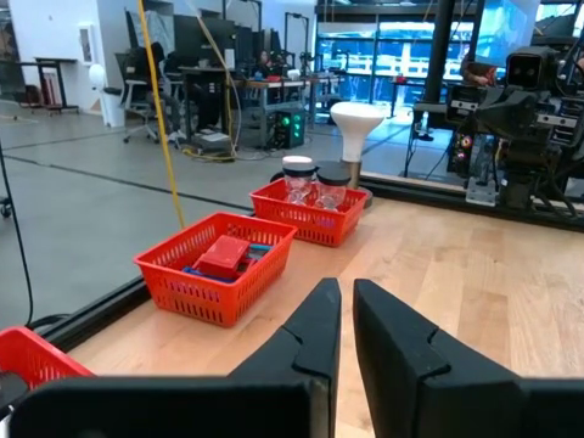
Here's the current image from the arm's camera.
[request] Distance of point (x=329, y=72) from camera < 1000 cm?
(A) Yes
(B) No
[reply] A
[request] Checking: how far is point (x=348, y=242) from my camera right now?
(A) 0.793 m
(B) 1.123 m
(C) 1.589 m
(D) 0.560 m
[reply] D
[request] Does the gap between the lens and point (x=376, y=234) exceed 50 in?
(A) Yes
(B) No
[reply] B
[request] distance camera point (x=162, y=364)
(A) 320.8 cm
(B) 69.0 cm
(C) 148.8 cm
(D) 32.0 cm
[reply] D
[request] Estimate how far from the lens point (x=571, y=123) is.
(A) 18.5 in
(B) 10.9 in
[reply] A
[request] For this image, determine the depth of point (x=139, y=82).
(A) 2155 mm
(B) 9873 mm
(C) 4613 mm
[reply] C
